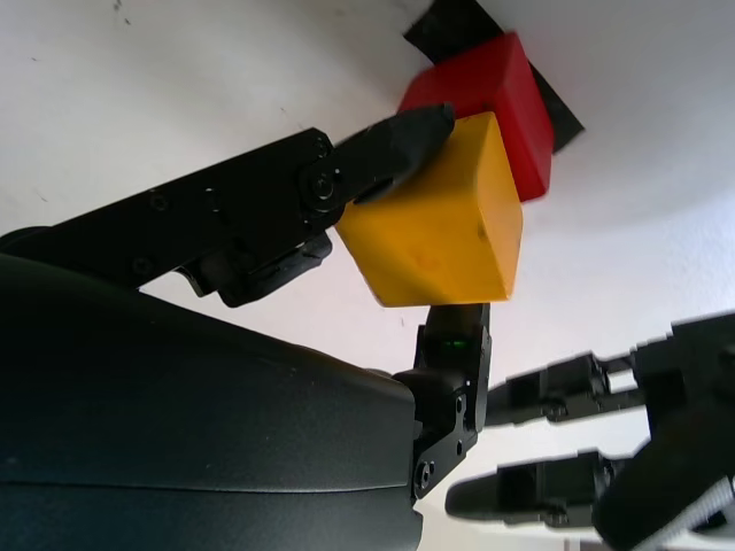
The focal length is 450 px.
So how much further back is the point at (637,199) than the yellow block at pixel (431,218), then in millimeters? Roughly is fine. Answer in a sentence.
The depth gap between the yellow block at pixel (431,218) and the farther point at (637,199) is 90 mm.
The point at (639,359) is it farther from camera than the point at (343,254)?
No
Looking at this photo, what's the depth of the point at (432,199) in millimeters? Roughly is fine. Answer in a sentence.
Along the camera's viewing axis, the point at (432,199) is 126 mm out.
